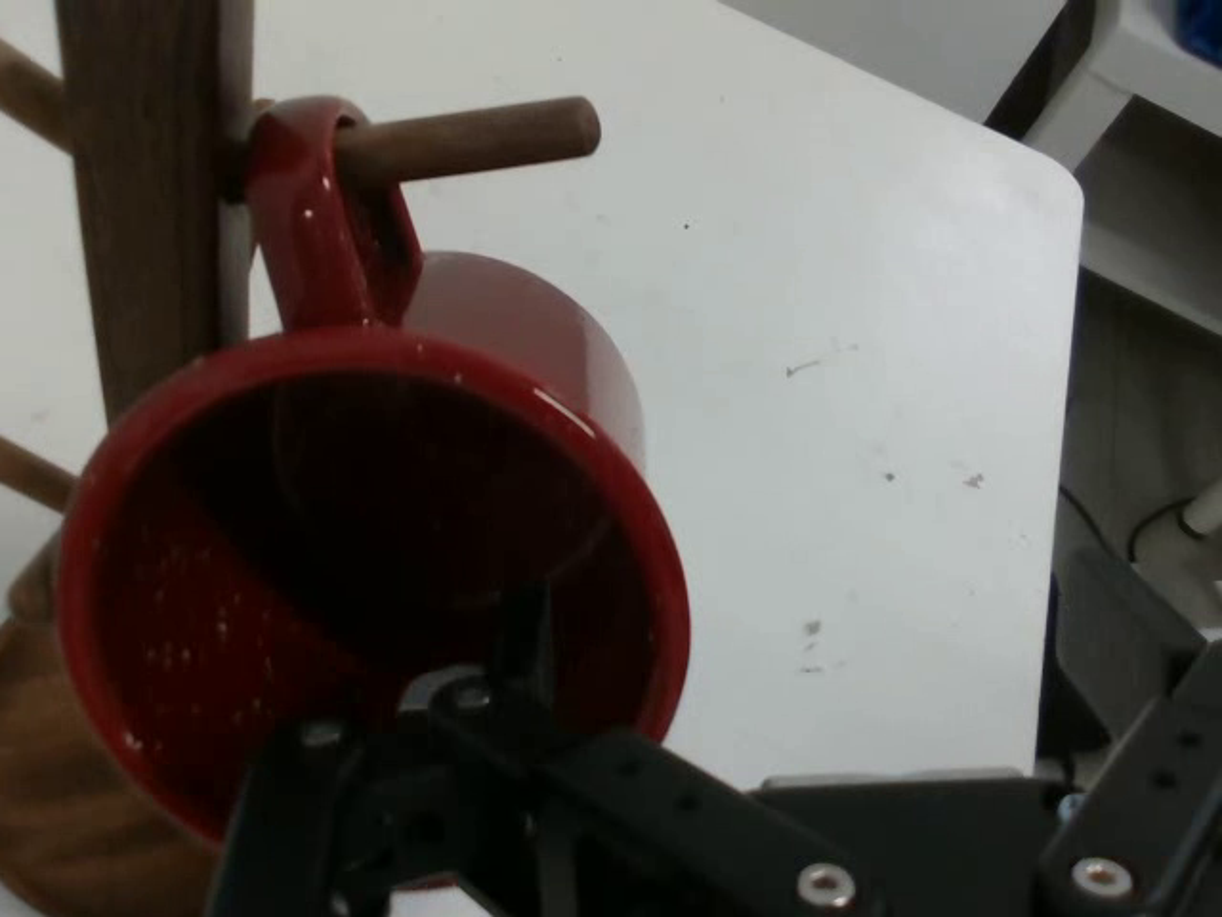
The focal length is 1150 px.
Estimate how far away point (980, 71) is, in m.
1.085
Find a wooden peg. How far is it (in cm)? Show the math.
Location: (470, 136)
Edge pixels: (338, 160), (600, 125)
Apparent size = sqrt((600 - 338)^2 + (160 - 125)^2) = 264 px
True size: about 4.2 cm
Depth = focal length * true size / apparent size = 1150 * 4.2 / 264 = 18.3 cm
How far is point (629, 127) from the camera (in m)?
0.634
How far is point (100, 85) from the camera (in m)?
0.170
